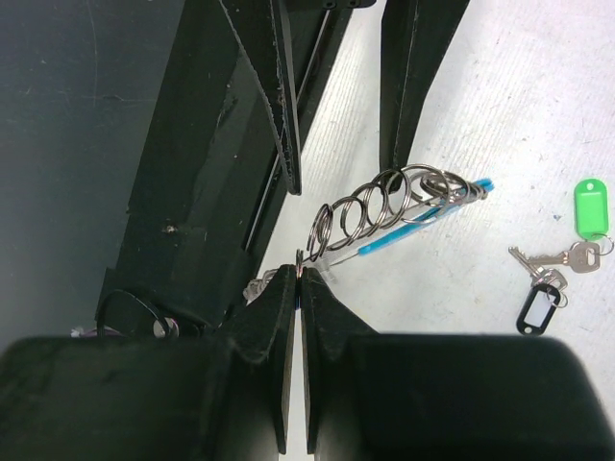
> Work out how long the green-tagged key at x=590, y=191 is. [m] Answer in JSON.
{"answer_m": 0.048}
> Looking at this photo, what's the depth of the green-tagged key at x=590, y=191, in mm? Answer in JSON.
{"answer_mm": 297}
